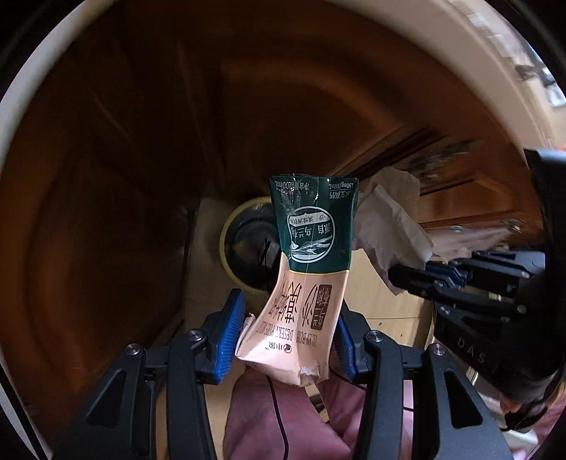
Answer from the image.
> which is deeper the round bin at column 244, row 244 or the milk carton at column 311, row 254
Looks like the round bin.
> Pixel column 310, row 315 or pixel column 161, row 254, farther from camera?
Pixel column 161, row 254, it's more distant.
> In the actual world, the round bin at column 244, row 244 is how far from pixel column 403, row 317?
Best guess: 0.799m.
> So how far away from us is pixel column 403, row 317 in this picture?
Close to 0.872m.
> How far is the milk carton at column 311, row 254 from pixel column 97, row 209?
Around 0.200m.
